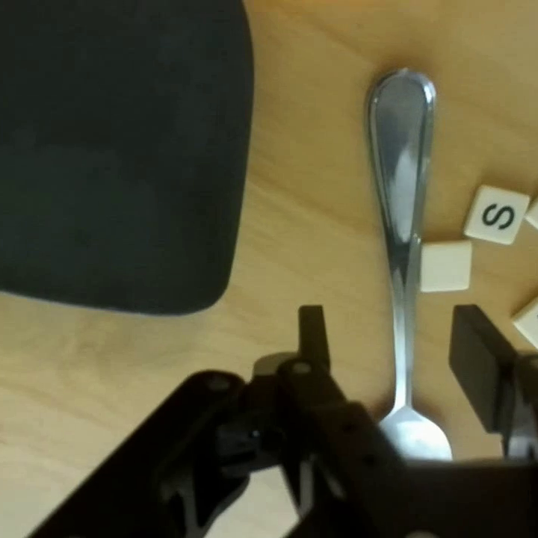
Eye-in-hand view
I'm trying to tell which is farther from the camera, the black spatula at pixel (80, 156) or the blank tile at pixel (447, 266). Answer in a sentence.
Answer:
From the camera's viewpoint, the farther of the black spatula at pixel (80, 156) and the blank tile at pixel (447, 266) is the blank tile.
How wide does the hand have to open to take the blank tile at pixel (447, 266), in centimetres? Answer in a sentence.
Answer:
For the blank tile at pixel (447, 266), the width is 1.8 cm.
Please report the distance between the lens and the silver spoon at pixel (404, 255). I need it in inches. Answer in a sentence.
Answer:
The camera sees the silver spoon at pixel (404, 255) at a depth of 7.9 in.
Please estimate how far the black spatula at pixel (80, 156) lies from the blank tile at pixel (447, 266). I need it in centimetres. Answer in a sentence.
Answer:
The segment joining the black spatula at pixel (80, 156) and the blank tile at pixel (447, 266) has a length of 12.9 cm.
